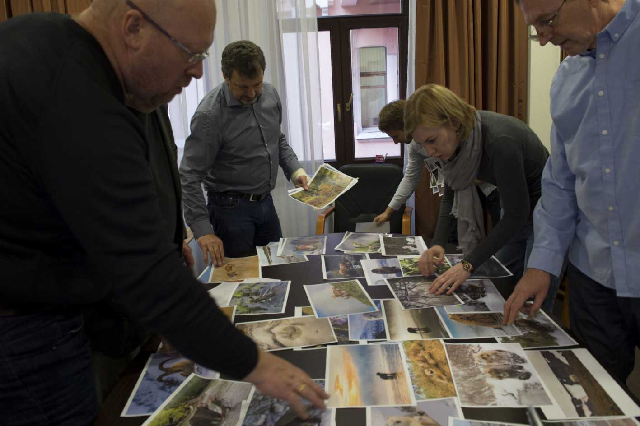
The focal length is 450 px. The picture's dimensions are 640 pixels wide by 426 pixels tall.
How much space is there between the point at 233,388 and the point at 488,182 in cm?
147

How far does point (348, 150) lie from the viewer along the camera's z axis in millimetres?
3835

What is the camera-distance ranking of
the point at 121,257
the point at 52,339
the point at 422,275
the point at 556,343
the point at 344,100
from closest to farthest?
the point at 121,257 → the point at 52,339 → the point at 556,343 → the point at 422,275 → the point at 344,100

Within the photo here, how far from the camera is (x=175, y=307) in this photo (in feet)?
2.40

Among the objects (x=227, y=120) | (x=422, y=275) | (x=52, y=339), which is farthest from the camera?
(x=227, y=120)

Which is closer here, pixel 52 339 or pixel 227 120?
pixel 52 339

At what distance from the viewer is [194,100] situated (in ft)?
11.9

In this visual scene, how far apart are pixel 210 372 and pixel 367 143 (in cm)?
303

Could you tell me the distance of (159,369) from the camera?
3.73 feet

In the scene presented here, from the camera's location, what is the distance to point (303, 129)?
3641mm

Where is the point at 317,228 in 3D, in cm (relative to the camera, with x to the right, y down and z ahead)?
(-2, 10, 300)

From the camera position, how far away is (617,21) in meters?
1.13

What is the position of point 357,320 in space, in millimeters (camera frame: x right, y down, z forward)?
(111, 315, 1328)

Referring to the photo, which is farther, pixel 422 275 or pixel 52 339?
pixel 422 275

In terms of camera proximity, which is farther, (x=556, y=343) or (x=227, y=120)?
(x=227, y=120)

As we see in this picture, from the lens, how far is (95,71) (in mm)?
733

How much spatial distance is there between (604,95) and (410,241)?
108 centimetres

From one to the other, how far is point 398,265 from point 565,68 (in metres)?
0.90

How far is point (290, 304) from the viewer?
147 cm

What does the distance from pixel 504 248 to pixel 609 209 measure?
0.86m

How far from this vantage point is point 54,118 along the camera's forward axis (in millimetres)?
675

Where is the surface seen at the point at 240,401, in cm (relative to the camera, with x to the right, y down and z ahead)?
(-17, 41, 98)

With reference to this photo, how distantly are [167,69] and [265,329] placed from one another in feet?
2.58
